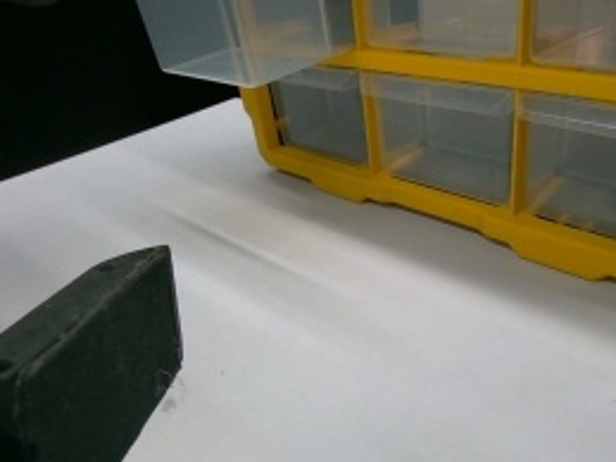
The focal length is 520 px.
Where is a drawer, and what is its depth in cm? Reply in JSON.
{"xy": [220, 5], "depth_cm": 29.2}
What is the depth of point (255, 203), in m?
0.437
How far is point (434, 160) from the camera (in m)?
0.369
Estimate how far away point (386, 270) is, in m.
0.336
